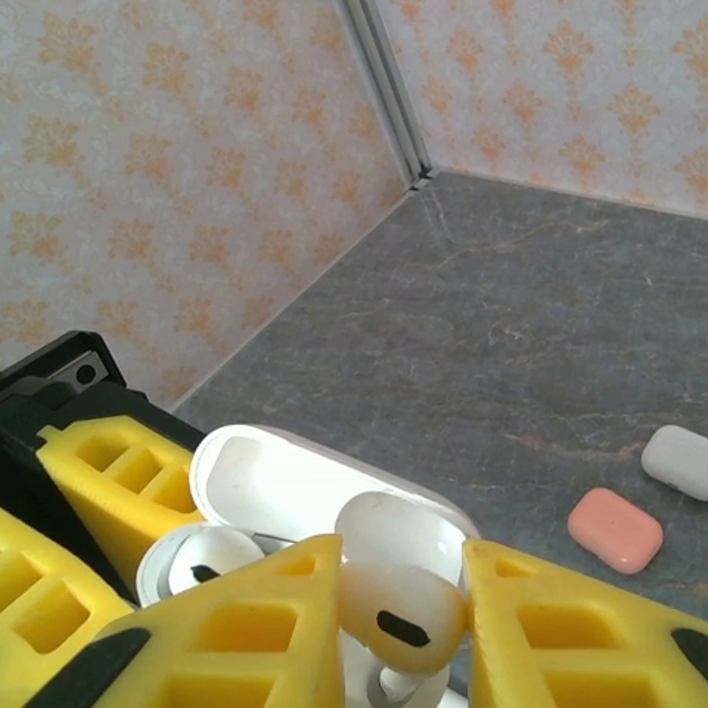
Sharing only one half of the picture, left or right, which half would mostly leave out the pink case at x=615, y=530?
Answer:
Left.
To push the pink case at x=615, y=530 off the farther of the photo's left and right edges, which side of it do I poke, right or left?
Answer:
Right.
